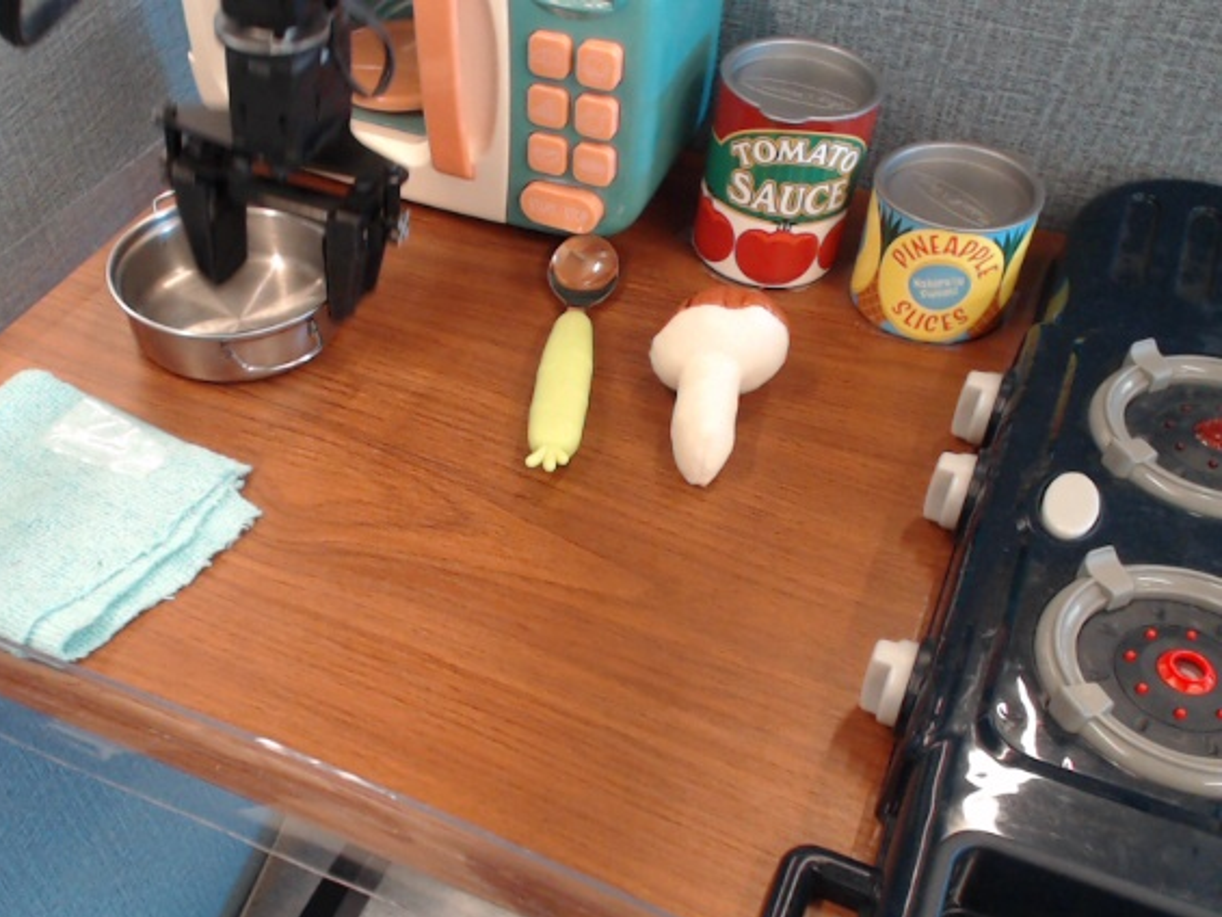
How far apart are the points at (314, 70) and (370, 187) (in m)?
0.046
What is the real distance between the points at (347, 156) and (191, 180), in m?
0.063
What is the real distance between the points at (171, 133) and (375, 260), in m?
0.091
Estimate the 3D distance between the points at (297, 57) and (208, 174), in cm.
7.5
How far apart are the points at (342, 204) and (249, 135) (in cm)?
4.1
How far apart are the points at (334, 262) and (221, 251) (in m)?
0.059
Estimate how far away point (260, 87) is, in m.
0.470
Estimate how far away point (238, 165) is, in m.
0.525
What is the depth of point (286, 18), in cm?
45.2
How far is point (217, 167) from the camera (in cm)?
51.6
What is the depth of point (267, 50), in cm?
45.2
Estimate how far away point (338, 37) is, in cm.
48.6
